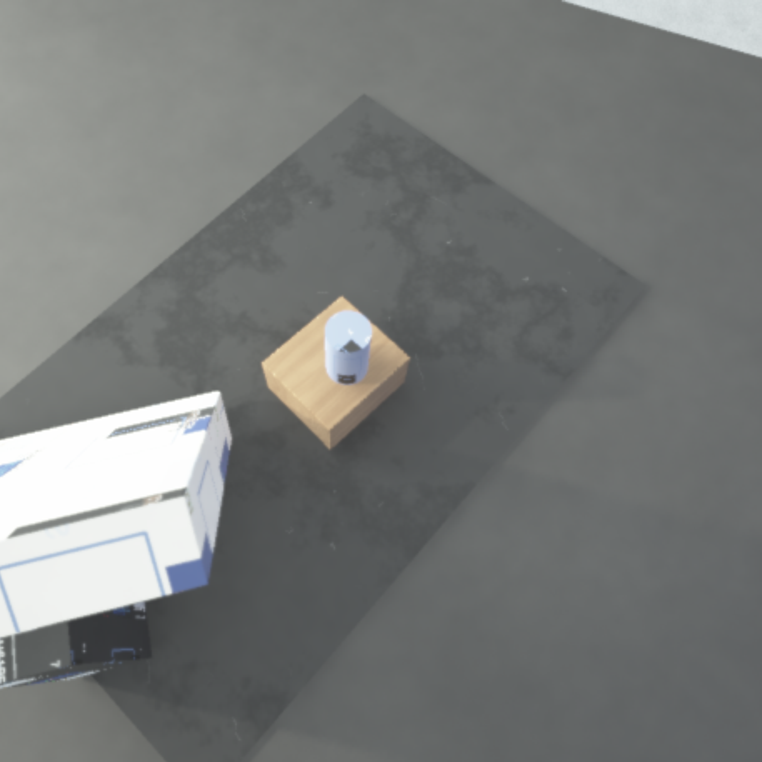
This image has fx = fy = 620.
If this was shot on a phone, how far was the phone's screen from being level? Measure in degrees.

Around 23°.

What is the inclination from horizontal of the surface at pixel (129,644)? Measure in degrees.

Around 90°.

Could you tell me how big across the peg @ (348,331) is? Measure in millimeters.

Around 24 mm.

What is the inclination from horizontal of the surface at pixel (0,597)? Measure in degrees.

Around 32°.

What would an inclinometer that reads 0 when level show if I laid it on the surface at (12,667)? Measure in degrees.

Around 0°.

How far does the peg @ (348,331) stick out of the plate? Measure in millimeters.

Around 42 mm.

